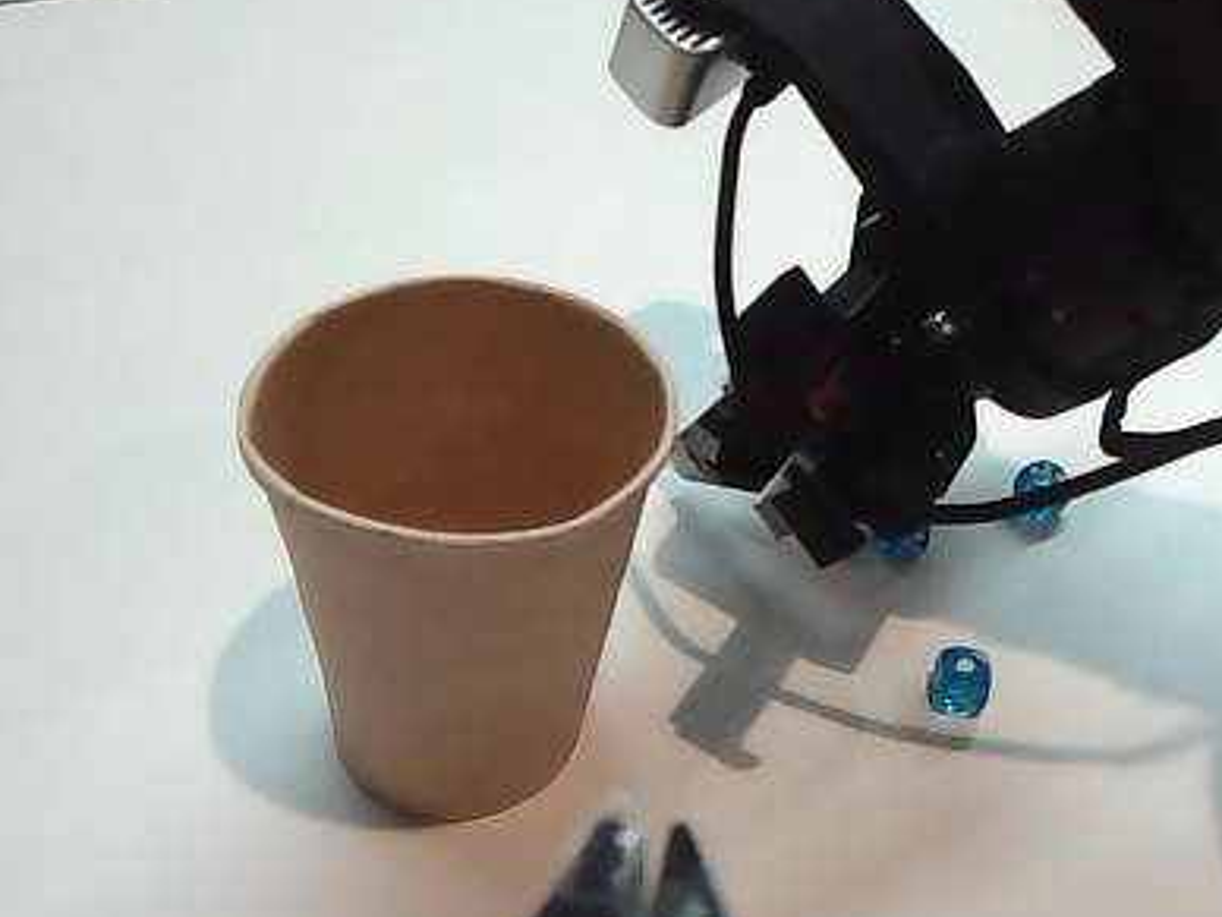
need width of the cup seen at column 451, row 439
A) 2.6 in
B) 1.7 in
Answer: A)
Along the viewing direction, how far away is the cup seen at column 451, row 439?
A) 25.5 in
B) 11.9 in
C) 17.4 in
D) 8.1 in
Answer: B)
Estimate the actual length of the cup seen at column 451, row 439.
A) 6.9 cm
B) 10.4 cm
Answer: B)
